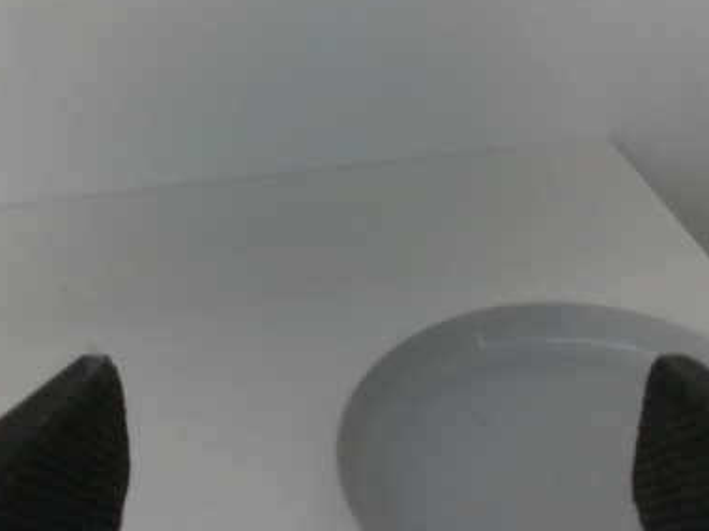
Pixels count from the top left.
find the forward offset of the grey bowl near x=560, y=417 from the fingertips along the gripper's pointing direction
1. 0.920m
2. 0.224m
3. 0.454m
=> 2
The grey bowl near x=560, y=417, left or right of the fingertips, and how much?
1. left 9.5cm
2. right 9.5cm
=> 2
